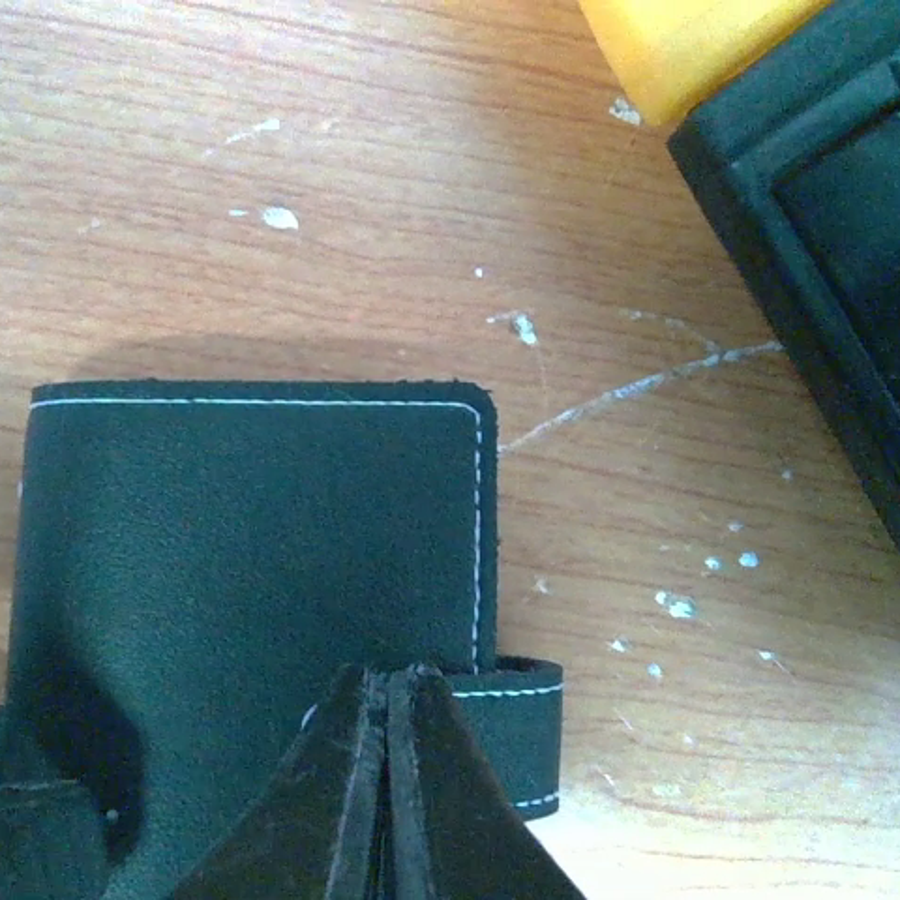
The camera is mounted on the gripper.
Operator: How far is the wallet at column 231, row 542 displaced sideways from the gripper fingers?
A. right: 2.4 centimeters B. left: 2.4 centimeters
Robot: B. left: 2.4 centimeters
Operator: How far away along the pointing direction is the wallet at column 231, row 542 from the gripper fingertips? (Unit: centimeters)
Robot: 1.7 centimeters
